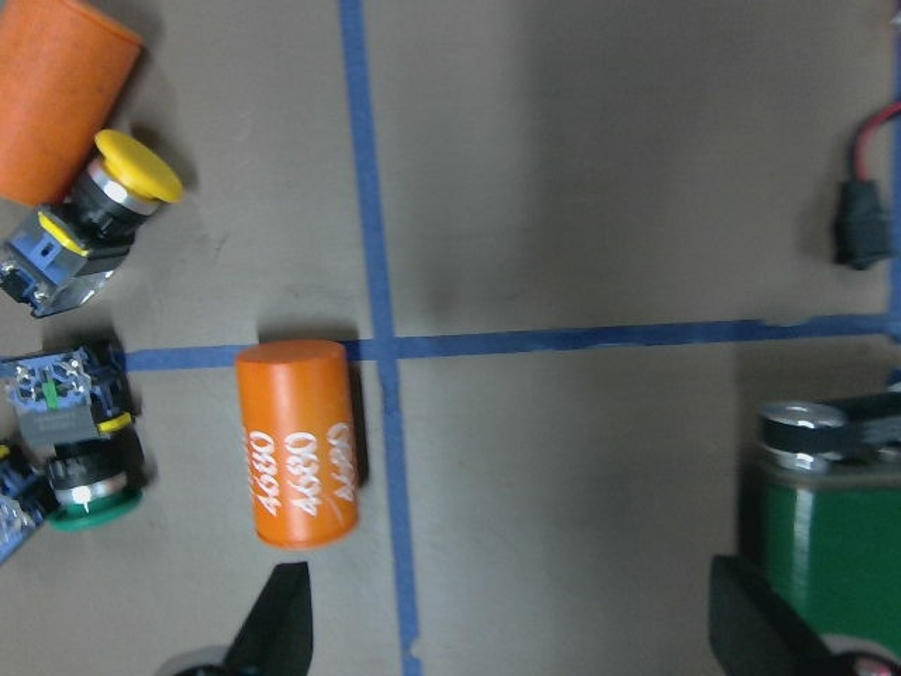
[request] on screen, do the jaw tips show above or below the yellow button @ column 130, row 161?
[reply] below
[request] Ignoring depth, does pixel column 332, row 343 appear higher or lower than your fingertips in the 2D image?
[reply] higher
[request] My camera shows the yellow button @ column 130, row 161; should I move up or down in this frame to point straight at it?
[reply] up
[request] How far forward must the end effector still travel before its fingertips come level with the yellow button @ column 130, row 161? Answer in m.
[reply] 0.114 m
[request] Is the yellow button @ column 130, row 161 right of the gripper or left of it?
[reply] left
